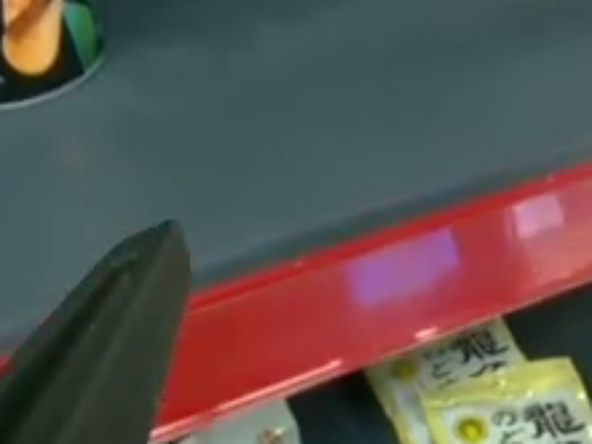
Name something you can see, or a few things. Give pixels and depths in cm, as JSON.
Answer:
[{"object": "shelf", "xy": [413, 94], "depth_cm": 32.0}]

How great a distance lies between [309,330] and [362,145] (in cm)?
6.8

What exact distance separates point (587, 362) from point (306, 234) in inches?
20.66

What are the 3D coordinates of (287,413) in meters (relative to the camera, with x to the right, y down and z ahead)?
(-0.005, 0.146, 0.667)

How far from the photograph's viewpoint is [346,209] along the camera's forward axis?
0.275 m

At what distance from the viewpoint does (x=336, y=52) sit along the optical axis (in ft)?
1.156

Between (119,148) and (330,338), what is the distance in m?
0.105

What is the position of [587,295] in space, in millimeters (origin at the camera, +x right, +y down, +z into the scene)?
(269, 68, 779)

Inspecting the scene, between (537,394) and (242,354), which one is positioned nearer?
(242,354)

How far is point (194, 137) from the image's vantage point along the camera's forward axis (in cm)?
32.2

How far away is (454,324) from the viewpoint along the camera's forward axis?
0.286m

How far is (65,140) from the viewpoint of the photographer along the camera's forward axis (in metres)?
0.334

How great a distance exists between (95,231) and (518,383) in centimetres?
48.2

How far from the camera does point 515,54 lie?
1.086 ft

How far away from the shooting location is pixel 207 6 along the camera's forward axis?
398mm

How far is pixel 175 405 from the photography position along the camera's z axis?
26.9 centimetres

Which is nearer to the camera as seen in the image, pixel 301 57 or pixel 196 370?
pixel 196 370
